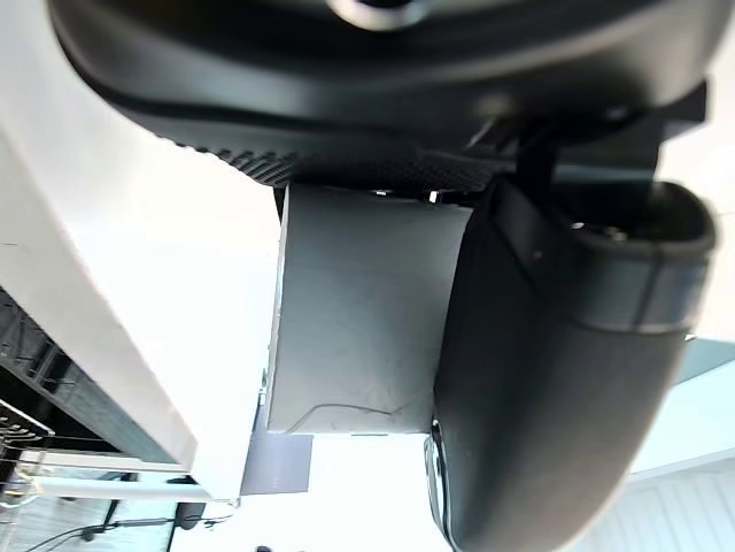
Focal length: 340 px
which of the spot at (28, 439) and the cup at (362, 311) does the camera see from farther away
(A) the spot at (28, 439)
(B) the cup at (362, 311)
(A) the spot at (28, 439)
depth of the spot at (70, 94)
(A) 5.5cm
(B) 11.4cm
(B) 11.4cm
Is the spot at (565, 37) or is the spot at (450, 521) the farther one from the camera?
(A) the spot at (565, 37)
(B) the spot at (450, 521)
(B) the spot at (450, 521)
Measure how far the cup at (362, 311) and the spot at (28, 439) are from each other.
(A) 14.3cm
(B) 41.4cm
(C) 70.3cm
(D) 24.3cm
(C) 70.3cm
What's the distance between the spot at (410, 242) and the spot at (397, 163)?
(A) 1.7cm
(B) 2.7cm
(B) 2.7cm
